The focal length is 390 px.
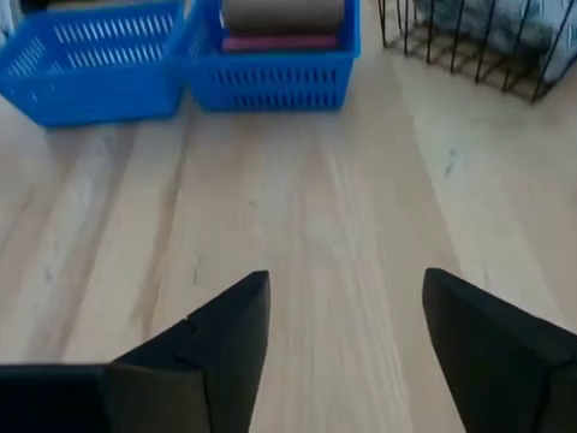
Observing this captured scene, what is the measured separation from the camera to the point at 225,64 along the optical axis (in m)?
0.30

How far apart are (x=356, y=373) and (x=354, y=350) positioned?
0.01m

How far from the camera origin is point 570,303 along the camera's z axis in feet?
0.68

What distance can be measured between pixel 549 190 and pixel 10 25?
0.59 m

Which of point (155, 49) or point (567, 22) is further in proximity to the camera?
point (155, 49)

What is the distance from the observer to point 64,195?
30.4 centimetres

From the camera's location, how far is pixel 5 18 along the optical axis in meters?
0.47

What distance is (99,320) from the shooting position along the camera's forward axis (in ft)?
0.77

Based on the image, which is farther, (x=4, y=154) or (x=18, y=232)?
(x=4, y=154)

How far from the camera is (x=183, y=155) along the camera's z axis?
31.9 cm

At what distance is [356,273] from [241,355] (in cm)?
16.8

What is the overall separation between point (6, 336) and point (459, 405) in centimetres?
25.7

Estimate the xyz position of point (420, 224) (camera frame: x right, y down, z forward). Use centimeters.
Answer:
(8.8, 0.5, 25.3)

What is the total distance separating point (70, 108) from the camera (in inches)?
13.10

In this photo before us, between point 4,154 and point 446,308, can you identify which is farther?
point 4,154

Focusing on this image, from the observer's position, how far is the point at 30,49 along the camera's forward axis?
0.36 m

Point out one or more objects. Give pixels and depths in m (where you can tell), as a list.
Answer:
- brown roll (281, 15)
- pink roll (281, 43): 0.340 m

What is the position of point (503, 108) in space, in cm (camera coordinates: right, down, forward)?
(18.3, -9.2, 31.6)
